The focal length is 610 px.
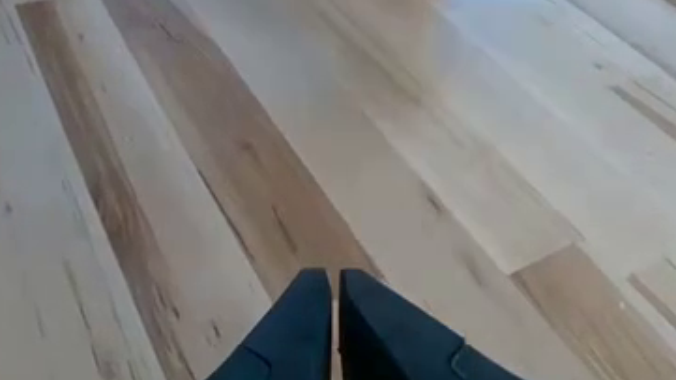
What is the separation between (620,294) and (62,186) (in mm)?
221

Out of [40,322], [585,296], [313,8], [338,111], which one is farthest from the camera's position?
[313,8]

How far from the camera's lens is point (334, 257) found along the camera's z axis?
0.233 metres

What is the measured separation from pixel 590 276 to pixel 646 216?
0.161 ft

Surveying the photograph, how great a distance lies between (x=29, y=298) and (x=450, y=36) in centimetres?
25.4

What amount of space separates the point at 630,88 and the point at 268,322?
0.311m

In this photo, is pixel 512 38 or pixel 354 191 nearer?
pixel 354 191

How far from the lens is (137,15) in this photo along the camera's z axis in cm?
31.9

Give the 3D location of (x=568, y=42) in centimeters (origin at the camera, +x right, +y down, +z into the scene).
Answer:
(13.1, -8.5, 36.0)

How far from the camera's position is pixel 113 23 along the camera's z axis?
1.020 feet

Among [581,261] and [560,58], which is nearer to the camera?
[581,261]

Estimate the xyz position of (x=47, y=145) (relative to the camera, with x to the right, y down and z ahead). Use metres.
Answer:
(-0.123, -0.019, 0.248)

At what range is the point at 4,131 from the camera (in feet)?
0.816

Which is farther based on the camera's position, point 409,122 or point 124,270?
point 409,122

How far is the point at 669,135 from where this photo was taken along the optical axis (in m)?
0.314

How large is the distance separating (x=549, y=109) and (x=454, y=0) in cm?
10.1

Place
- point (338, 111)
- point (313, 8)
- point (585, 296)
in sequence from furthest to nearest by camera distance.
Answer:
point (313, 8) > point (338, 111) > point (585, 296)

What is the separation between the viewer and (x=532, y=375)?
213 millimetres

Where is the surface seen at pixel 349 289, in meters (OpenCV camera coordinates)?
(0.002, 0.016, 0.098)

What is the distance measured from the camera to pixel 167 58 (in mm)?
298

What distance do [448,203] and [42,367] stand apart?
16.6 centimetres

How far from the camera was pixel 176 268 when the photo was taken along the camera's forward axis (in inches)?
8.58

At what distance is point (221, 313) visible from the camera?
0.209 m
